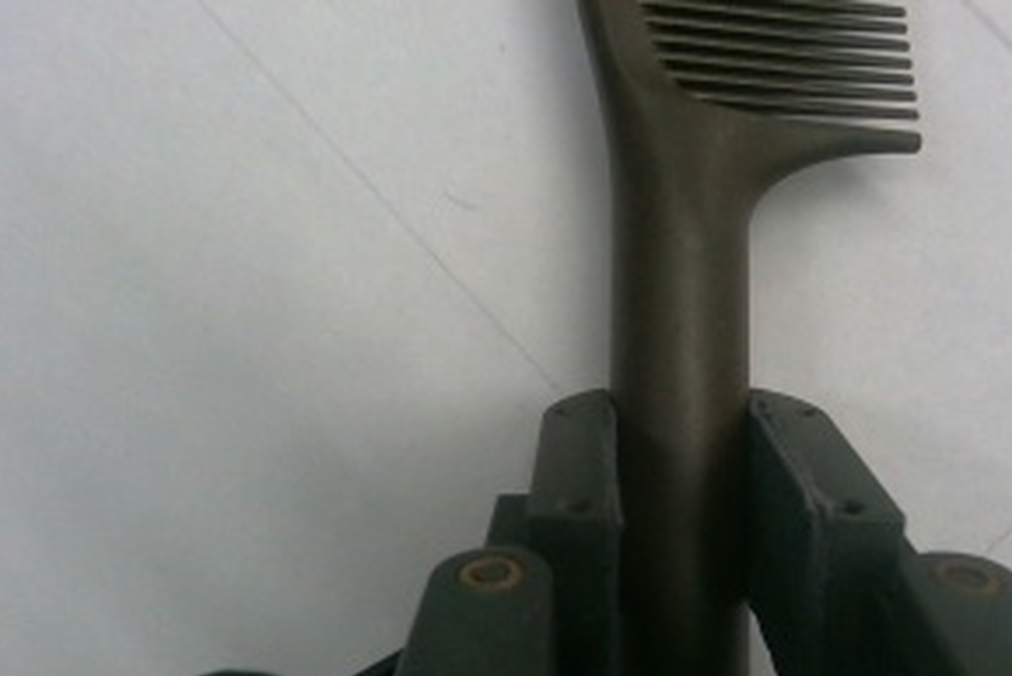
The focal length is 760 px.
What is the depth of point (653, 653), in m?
0.08
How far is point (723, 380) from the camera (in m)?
0.09
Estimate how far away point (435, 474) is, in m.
0.12
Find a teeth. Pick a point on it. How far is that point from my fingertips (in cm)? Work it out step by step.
Where the fingertips would meet: pixel (668, 464), depth: about 11.2 cm
Teeth: pixel (786, 54), depth: about 9.2 cm
Forward = object depth - fingertip depth = 9.2 - 11.2 = -2.0 cm
Right of the fingertips: about 1.3 cm
Down from the fingertips: about -5.1 cm
Distance = sqrt(forward^2 + right^2 + down^2) = sqrt((-2.0)^2 + 1.3^2 + (-5.1)^2) = 5.6 cm
